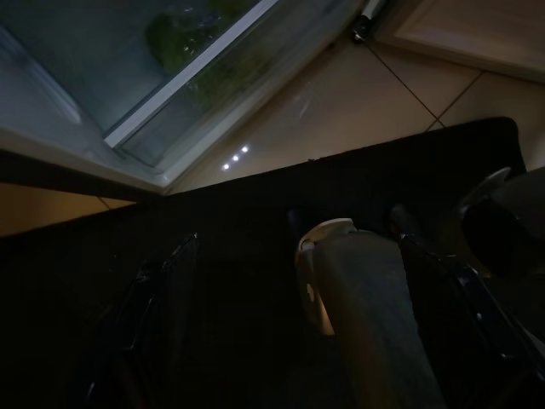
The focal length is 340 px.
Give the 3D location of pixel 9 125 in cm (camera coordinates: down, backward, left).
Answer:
(-4.7, -20.1, 15.8)

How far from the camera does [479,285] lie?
77mm

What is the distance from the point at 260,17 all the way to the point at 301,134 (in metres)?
0.330

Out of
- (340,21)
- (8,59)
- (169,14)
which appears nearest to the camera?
(8,59)

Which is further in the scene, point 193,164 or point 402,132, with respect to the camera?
point 402,132

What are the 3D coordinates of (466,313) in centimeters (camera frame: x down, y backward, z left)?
(2.3, -7.2, -4.1)

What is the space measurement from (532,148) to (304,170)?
0.508 metres

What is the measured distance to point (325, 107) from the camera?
27.21 inches

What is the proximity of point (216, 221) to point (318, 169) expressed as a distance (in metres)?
0.224

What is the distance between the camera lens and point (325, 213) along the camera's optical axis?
0.678 m

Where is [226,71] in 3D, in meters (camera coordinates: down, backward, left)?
(-0.191, -0.486, 0.067)

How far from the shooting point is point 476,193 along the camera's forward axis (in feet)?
1.252

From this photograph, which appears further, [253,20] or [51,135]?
[253,20]

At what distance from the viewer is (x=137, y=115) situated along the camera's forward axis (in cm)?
34.6

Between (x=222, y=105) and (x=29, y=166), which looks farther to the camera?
(x=222, y=105)

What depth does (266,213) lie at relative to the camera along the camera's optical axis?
665 mm

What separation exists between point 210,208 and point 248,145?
5.64 inches

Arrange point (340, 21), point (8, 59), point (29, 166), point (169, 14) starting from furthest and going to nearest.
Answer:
point (340, 21) > point (169, 14) > point (8, 59) > point (29, 166)

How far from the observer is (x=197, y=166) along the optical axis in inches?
24.61

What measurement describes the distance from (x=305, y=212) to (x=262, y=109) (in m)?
0.220

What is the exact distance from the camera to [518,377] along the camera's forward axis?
62 mm

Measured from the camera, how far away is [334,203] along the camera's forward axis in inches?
26.81

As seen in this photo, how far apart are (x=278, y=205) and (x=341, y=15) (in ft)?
1.200
